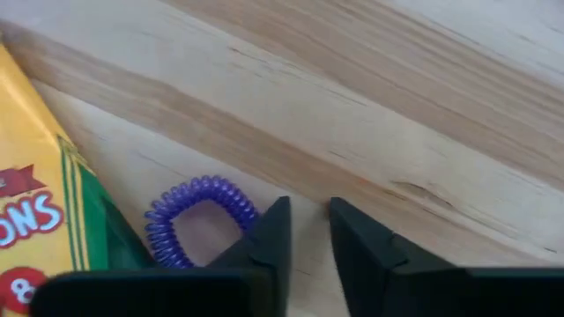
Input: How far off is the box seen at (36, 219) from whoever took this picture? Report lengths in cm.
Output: 10
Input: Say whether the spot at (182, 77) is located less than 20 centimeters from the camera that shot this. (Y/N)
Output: Y
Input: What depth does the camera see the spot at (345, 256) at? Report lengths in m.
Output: 0.08
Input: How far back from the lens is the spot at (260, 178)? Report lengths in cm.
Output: 10
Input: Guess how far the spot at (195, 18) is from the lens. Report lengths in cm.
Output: 9
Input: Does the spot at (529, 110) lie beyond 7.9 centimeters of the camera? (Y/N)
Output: Y
